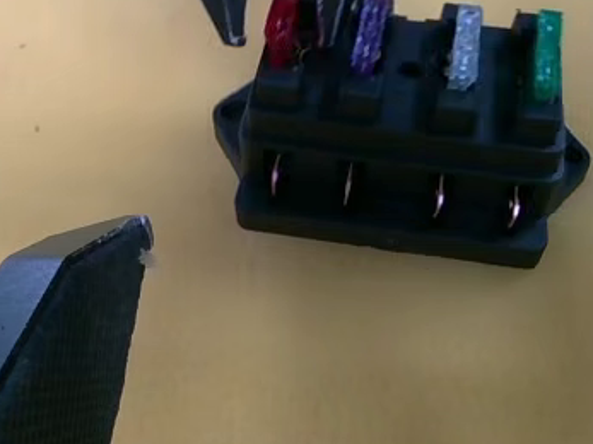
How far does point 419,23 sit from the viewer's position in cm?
13.7

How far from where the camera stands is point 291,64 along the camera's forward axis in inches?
5.07

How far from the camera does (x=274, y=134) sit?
0.131 metres

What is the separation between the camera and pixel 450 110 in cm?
12.3

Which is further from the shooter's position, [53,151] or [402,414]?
[53,151]

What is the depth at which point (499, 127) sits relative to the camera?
126 millimetres

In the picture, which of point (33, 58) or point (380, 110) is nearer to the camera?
point (380, 110)

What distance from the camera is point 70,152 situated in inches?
6.41

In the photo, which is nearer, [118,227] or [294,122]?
[118,227]

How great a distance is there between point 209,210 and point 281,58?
0.136ft

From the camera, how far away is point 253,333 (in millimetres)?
137

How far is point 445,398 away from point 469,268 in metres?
0.029

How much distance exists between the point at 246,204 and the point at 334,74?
0.106ft

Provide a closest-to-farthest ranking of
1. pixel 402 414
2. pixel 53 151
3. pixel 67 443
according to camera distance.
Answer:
1. pixel 67 443
2. pixel 402 414
3. pixel 53 151

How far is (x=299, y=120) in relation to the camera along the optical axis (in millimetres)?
128

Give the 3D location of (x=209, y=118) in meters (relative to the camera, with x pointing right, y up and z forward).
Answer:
(-0.021, 0.025, 0.164)

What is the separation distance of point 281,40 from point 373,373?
66 millimetres

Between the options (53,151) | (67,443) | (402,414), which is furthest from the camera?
(53,151)

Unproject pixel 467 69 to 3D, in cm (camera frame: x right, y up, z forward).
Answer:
(3.2, 2.9, 12.5)

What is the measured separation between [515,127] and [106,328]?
0.082m

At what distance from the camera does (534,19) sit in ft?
0.430

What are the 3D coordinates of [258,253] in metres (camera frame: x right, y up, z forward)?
(-0.008, -0.007, 0.147)
